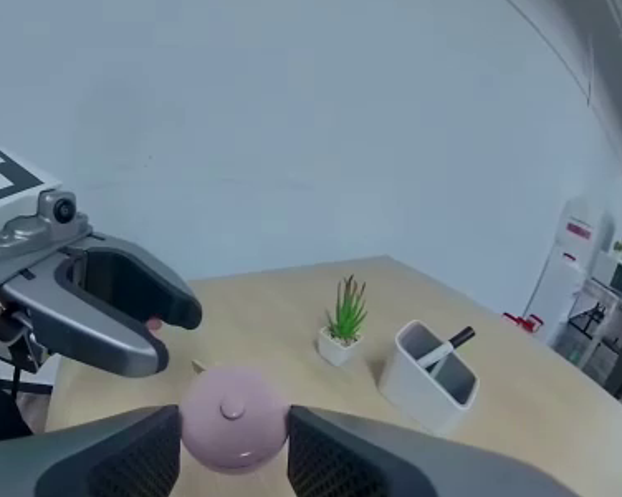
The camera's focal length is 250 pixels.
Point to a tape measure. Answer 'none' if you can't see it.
232,424

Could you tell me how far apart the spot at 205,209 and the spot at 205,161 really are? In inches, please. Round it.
Approximately 6 inches.

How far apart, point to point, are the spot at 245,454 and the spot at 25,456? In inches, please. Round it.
Approximately 3 inches.

